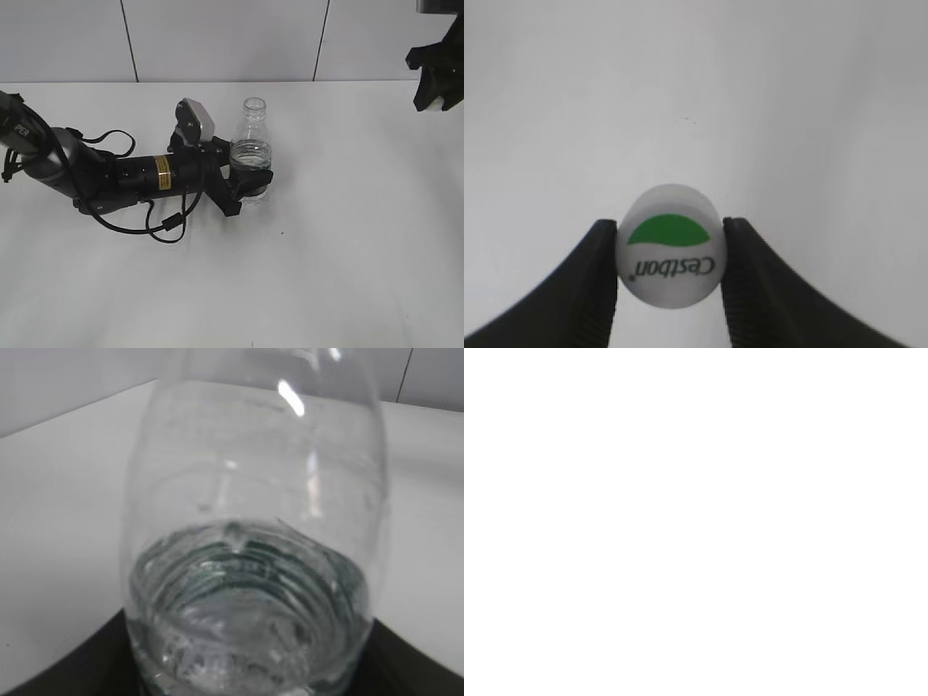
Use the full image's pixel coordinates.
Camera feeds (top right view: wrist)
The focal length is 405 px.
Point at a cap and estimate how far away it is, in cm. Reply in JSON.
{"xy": [671, 257], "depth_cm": 10.7}
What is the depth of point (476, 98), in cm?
25.4
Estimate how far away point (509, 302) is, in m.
0.283
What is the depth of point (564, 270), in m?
0.089
